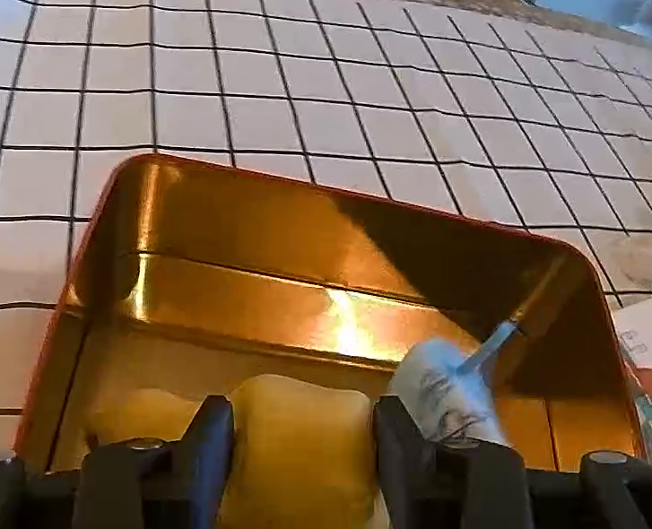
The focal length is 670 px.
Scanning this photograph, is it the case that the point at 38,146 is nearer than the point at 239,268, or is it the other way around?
the point at 239,268

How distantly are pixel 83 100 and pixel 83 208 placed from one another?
80 mm

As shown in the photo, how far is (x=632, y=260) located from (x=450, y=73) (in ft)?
0.578

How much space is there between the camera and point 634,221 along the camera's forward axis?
1.257 feet

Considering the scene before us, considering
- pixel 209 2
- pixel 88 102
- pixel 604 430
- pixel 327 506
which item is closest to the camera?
pixel 327 506

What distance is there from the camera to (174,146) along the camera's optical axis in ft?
1.055

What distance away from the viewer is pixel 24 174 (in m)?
0.286

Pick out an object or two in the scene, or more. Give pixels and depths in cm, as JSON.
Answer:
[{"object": "gold tin", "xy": [218, 238], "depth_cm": 24.8}, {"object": "yellow squishy toy", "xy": [299, 461], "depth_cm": 13.8}]

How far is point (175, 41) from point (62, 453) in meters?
0.267

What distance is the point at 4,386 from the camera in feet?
0.711

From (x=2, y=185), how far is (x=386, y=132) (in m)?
0.207

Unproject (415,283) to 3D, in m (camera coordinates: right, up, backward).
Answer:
(0.035, -0.008, -0.262)

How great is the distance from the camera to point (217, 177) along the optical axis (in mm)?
229

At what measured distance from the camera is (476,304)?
0.270 m

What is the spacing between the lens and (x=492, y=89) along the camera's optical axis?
0.440 meters

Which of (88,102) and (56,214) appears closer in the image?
(56,214)

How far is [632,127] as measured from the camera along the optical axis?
465 millimetres

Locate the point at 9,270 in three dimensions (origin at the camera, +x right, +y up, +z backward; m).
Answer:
(-0.127, -0.003, -0.250)
